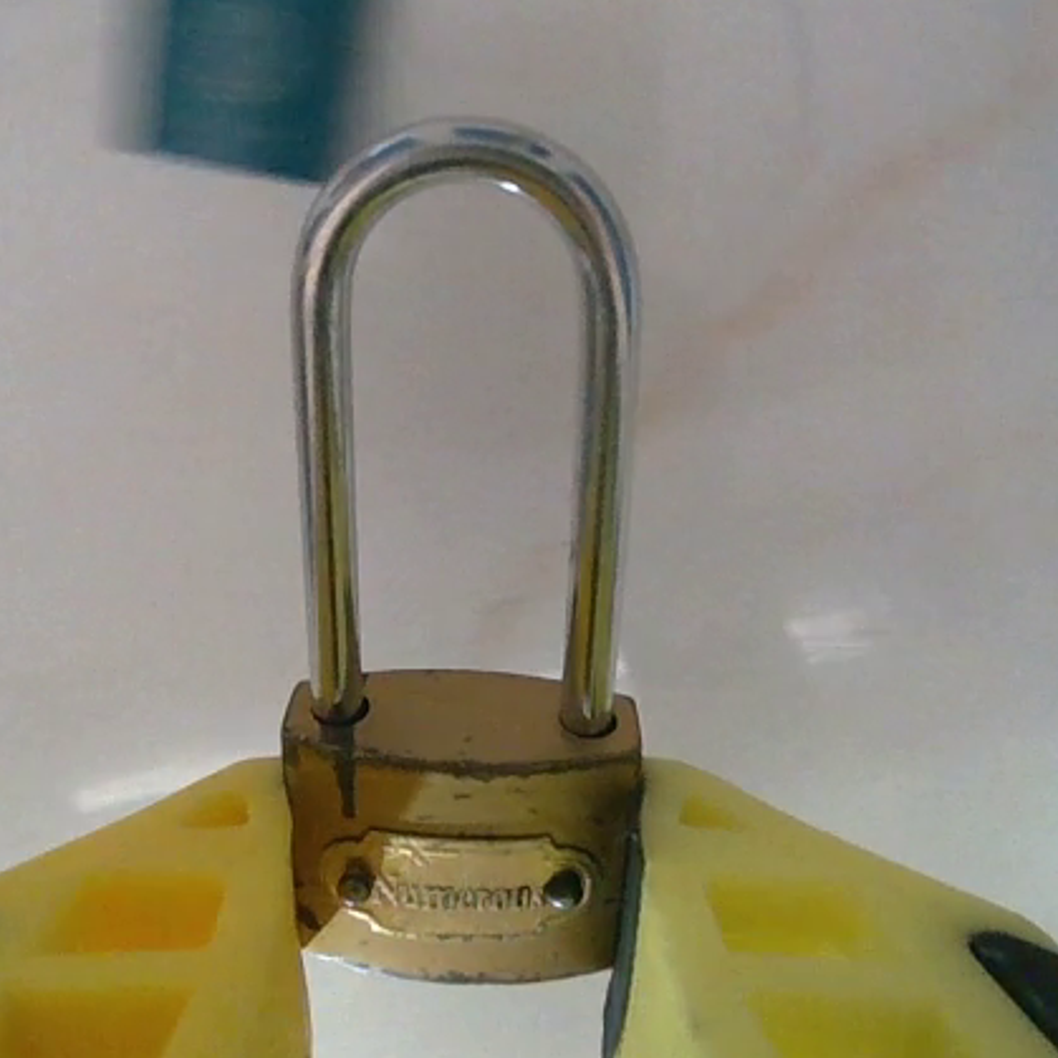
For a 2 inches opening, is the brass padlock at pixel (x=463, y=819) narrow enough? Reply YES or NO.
YES
